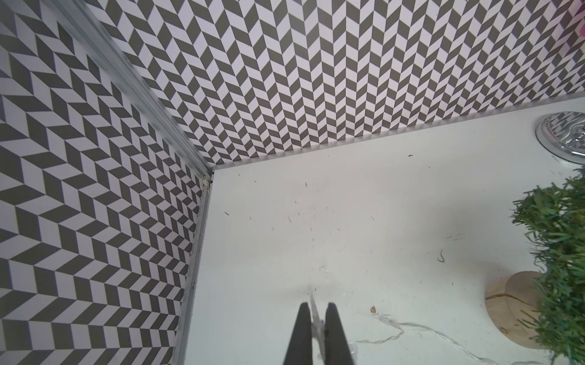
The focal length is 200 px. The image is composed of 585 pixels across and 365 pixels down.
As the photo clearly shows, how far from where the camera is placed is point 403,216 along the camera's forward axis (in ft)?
1.395

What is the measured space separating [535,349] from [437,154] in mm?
363

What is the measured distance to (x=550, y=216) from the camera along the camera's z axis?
0.621 feet

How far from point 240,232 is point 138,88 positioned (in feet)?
1.057

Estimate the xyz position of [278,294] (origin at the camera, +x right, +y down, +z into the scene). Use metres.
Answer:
(-0.055, 0.173, 0.374)

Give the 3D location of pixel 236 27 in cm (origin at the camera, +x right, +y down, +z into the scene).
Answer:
(-12.5, -27.3, 35.6)

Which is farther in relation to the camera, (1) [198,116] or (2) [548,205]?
(1) [198,116]

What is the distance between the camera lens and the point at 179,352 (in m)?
0.363

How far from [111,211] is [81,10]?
0.923 ft

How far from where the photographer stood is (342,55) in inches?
16.22

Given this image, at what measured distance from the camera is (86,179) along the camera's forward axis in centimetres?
29.5

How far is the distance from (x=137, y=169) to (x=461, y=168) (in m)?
0.672

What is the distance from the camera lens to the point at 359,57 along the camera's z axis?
42.0cm

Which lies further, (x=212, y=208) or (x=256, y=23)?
(x=212, y=208)

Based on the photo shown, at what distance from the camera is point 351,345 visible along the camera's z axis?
12.61 inches

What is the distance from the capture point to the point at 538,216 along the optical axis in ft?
0.629

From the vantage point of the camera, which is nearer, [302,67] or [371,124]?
[302,67]
